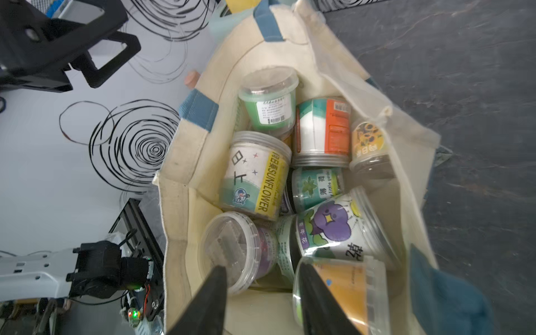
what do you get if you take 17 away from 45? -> taking 17 away from 45 leaves 28.
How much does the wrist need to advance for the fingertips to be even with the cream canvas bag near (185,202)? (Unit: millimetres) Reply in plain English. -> About 86 mm.
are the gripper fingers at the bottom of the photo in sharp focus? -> no, the dark fingers at the bottom edge look blurry.
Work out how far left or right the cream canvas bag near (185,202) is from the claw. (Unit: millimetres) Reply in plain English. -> Roughly 76 mm to the left for the cream canvas bag near (185,202).
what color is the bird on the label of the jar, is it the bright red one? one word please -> purple
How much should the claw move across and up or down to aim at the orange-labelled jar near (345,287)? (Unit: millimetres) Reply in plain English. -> Move 61 mm to the right and 49 mm down to align with the orange-labelled jar near (345,287).
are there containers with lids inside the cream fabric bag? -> yes, there are several lidded containers inside the bag.
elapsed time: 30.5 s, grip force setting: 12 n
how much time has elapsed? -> 30.5 seconds have elapsed.
